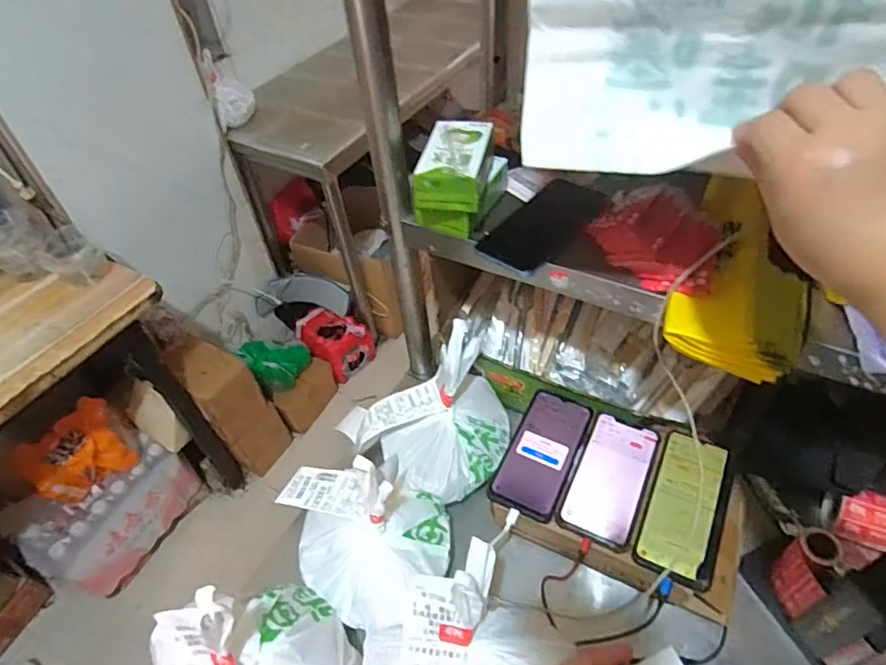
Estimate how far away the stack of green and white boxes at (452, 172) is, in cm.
60.1
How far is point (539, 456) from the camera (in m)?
0.653
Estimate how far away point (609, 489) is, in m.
0.628
